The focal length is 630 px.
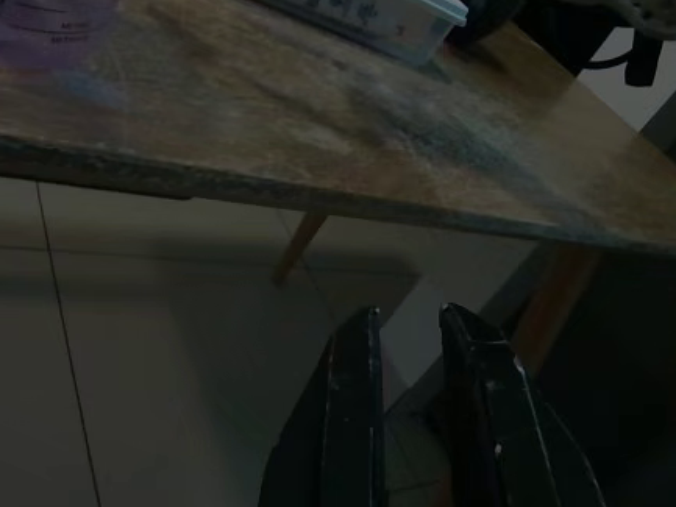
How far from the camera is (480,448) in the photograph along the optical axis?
7.4cm

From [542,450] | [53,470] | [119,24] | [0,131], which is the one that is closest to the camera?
[542,450]

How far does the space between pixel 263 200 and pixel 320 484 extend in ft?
0.751

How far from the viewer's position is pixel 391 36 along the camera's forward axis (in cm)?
49.5

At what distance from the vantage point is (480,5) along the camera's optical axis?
0.613m

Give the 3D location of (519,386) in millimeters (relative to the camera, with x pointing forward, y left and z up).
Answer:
(80, -24, -17)

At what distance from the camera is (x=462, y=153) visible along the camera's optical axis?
0.432 metres

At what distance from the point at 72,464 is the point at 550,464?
3.374 feet

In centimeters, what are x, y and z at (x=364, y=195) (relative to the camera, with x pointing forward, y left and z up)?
(31.9, -1.4, 2.9)

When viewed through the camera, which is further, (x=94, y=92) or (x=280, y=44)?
(x=280, y=44)

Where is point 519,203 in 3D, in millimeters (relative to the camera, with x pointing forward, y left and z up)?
(419, -123, 34)

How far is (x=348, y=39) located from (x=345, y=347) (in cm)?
42.9

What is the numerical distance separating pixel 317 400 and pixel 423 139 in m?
0.349

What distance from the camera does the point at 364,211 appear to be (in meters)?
0.327

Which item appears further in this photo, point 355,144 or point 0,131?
point 355,144

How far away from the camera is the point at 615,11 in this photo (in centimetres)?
31.2

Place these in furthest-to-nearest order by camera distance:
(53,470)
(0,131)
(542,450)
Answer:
(53,470) → (0,131) → (542,450)

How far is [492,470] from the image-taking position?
70 millimetres

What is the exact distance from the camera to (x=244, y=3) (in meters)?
0.420

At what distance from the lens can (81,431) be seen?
1.002 m

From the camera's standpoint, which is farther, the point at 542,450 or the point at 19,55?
the point at 19,55

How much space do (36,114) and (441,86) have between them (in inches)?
14.11

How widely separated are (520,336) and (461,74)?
14.95 inches
